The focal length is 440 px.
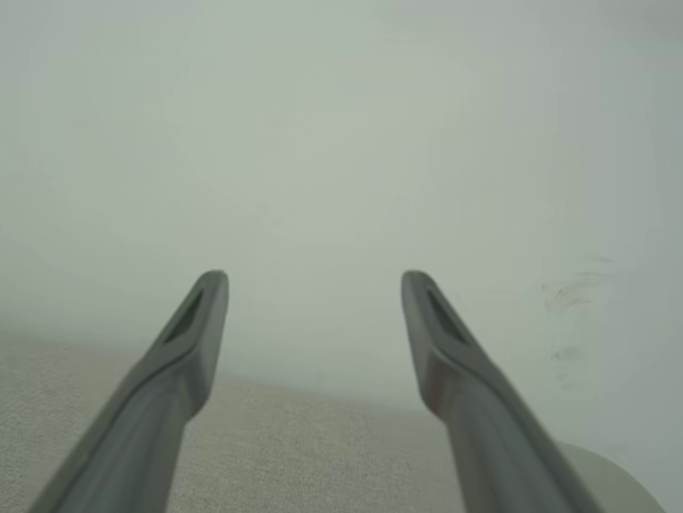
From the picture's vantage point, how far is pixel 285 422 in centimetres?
43.2

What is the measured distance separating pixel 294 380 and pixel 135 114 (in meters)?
0.471

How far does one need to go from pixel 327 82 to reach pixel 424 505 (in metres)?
0.500

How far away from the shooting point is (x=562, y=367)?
66.5 centimetres

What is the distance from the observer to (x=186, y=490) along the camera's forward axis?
0.325 metres

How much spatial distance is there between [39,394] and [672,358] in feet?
2.657

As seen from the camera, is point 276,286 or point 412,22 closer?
point 412,22

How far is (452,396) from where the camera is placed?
3.20 inches

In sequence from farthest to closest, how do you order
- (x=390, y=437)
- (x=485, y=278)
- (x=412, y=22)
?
(x=485, y=278)
(x=412, y=22)
(x=390, y=437)

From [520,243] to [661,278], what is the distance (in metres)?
0.199

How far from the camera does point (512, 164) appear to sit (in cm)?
59.7

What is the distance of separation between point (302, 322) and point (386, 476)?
0.324m

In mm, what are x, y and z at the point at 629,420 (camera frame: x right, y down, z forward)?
(434, 248, 680)

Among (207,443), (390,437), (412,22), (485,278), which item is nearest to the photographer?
(207,443)

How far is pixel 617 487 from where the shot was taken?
0.443 meters

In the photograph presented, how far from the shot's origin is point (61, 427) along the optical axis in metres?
0.364

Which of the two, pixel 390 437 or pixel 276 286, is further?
pixel 276 286

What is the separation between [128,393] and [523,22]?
63.1cm

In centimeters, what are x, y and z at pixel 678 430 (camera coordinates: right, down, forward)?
(50.9, 26.3, 67.8)

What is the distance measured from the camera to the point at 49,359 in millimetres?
469

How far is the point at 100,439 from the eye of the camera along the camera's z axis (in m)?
0.062

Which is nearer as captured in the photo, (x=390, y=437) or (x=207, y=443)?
(x=207, y=443)

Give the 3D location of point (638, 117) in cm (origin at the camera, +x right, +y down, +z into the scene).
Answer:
(37.4, -17.6, 57.2)
